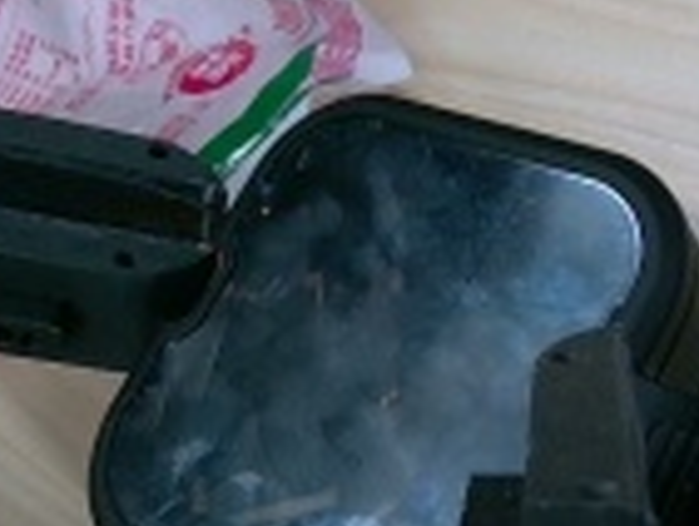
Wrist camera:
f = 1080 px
- please estimate depth for the lid seen at 374,374
Answer in centimeters. Round it.
- Roughly 12 cm from the viewpoint.
- How far do you reckon the lid seen at 374,374 is from pixel 245,215, in centimeters? Round it.
- Around 4 cm, point to point.
- Camera-to-pixel 656,369 range, in centimeters? Round it.
- Depth: 10 cm.
